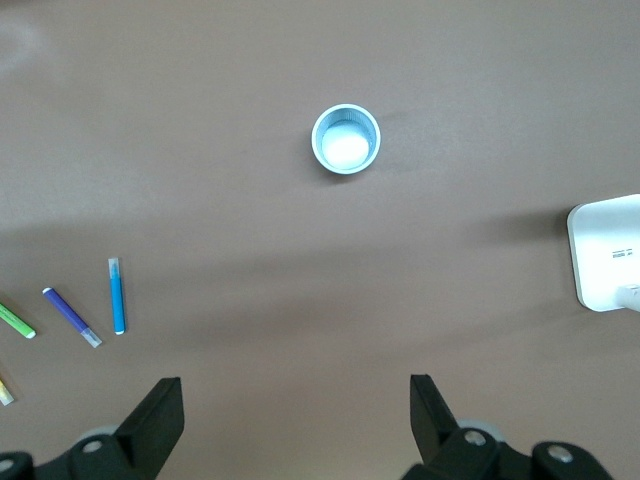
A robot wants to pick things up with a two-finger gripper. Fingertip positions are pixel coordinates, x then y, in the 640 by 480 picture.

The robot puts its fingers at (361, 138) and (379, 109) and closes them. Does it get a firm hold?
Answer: Yes

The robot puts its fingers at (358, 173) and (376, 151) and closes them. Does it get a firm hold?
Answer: No

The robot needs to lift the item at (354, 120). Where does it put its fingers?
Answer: [[341, 133], [342, 92]]

